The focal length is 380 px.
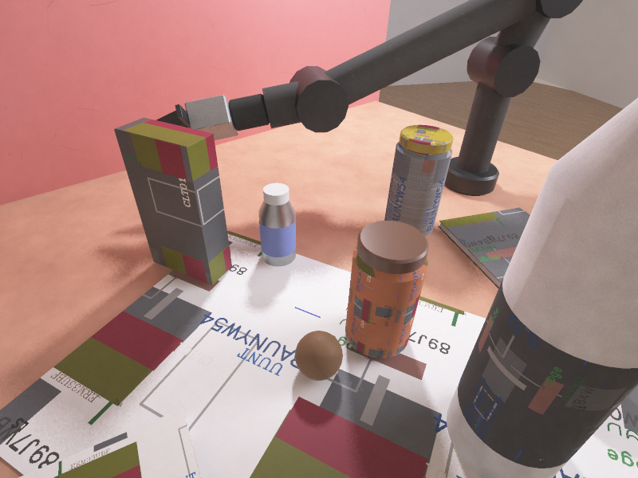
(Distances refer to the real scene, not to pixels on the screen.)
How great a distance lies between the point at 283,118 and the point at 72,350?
359 mm

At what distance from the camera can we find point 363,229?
1.106 feet

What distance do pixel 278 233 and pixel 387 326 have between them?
0.584 ft

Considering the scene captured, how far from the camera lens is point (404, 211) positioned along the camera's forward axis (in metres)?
0.519

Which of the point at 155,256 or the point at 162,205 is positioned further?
the point at 155,256

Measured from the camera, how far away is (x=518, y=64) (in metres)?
0.531

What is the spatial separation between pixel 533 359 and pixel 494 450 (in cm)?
9.8

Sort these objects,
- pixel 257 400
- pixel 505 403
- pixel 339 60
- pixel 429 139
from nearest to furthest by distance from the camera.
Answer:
pixel 505 403, pixel 257 400, pixel 429 139, pixel 339 60

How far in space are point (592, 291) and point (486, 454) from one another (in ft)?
0.549

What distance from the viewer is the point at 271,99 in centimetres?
49.7

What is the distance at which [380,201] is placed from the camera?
2.054 feet

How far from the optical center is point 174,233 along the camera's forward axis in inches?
17.07

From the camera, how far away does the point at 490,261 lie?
0.493 meters

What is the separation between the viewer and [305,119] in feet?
1.644

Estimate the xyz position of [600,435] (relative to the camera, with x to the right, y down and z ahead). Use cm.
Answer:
(23.9, 16.7, 32.4)

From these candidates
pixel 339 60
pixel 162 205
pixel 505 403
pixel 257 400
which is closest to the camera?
pixel 505 403

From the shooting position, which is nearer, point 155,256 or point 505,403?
point 505,403

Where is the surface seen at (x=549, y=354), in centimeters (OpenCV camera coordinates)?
(12.6, 6.4, 21.0)

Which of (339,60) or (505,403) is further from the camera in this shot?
(339,60)

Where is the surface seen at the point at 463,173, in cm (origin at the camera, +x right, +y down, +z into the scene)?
(24.2, -11.0, 64.1)

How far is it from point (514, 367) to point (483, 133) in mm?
465

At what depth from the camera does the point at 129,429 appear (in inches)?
12.50

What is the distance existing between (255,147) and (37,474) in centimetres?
62.6
